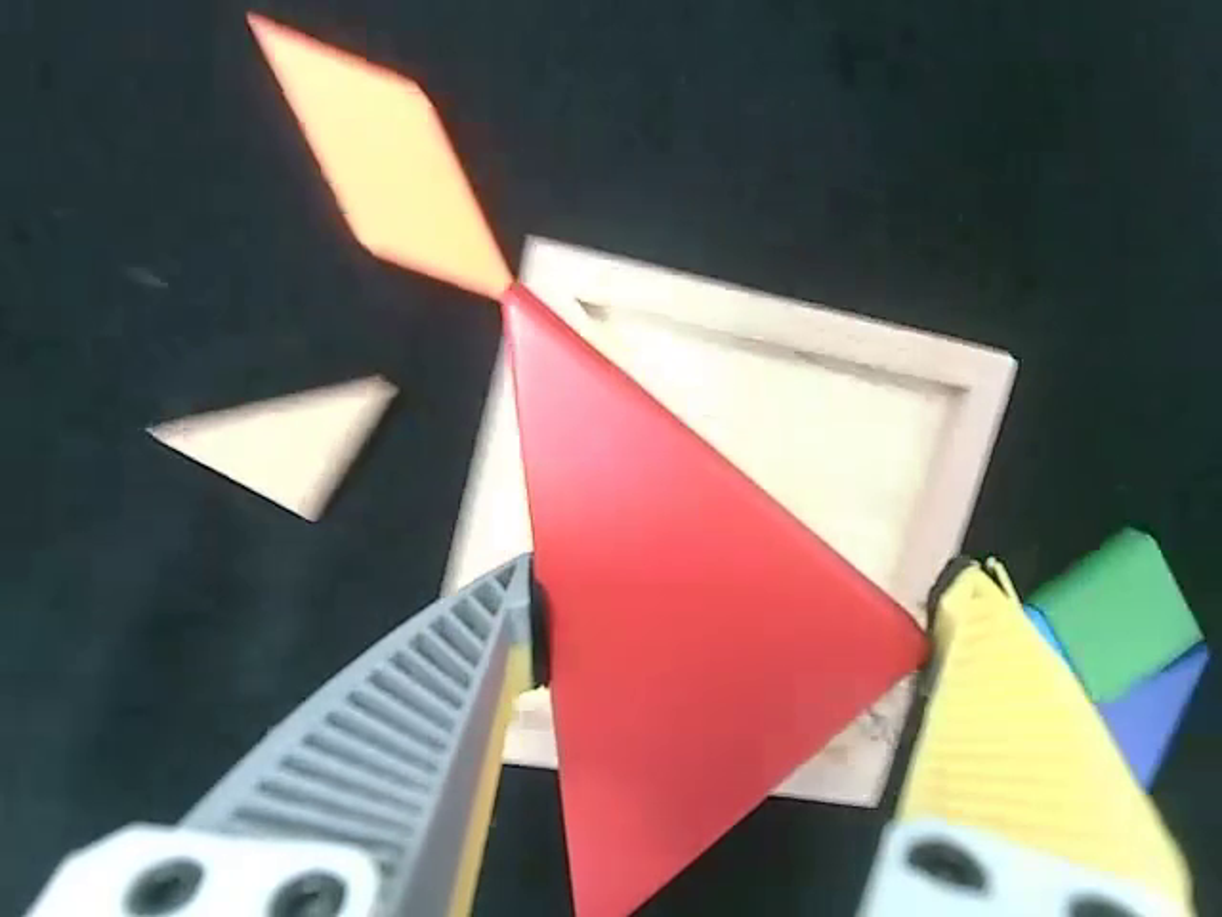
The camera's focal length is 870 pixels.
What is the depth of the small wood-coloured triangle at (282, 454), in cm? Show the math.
Actual size ≈ 2.5 cm
Opposite edges: (270, 400), (296, 513)
Size in pixels = √((296 - 270)² + (513 - 400)²) = 116 px
Distance = focal length × actual size / size in pixels = 870 × 2.5 / 116 = 18.8 cm
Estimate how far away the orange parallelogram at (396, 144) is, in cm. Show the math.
Actual size ≈ 2.7 cm
Opposite edges: (324, 180), (439, 124)
Size in pixels = √((439 - 324)² + (180 - 124)²) = 128 px
Distance = focal length × actual size / size in pixels = 870 × 2.7 / 128 = 18.4 cm
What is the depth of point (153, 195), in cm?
17.5
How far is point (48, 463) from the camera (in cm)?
17.8
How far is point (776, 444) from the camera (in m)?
0.208
